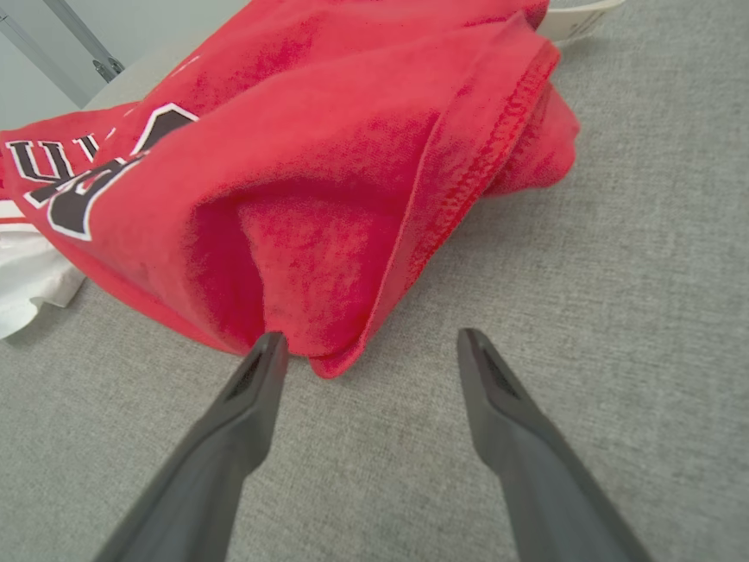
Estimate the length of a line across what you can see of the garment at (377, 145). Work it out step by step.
Actual size: about 17.7 cm
Edges: (104, 287), (557, 52)
Size in pixels = sqrt((557 - 104)^2 + (287 - 52)^2) = 510 px
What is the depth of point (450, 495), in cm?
11.8
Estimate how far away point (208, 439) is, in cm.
7.8
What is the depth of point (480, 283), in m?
0.143
